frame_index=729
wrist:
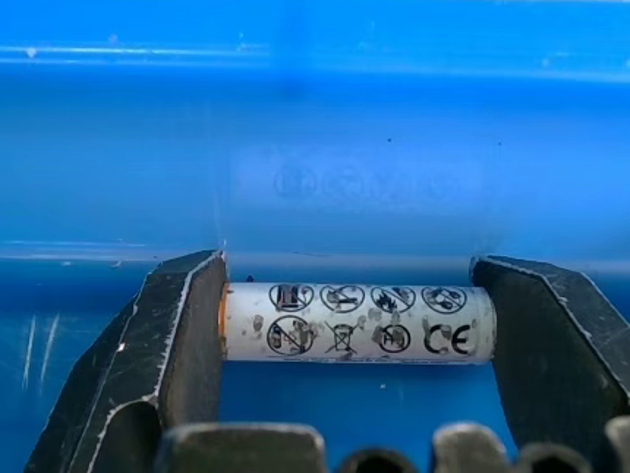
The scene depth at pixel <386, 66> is 69 mm.
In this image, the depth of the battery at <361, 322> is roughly 94 mm.
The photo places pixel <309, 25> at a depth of 65 mm.
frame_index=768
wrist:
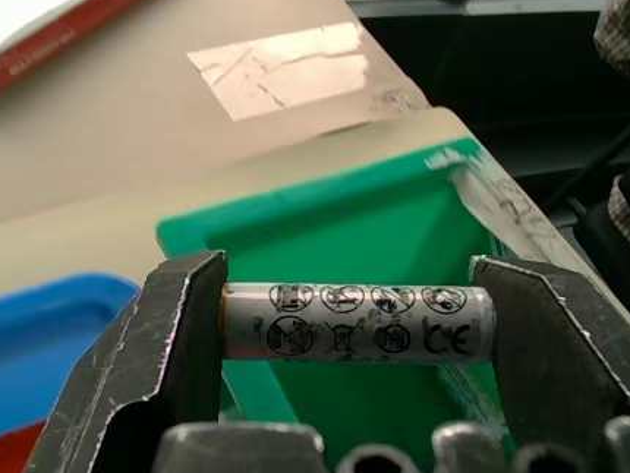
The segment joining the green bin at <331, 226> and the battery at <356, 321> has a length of 97 mm.
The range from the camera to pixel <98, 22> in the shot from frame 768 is 335 mm.
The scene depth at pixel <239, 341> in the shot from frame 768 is 97 mm.
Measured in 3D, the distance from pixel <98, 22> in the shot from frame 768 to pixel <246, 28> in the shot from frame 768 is 89 mm.
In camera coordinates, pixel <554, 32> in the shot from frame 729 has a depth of 67 mm.
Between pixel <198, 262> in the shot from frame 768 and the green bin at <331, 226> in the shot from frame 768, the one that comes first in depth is pixel <198, 262> in the shot from frame 768.
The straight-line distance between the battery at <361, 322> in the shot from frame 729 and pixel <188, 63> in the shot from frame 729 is 48 mm.
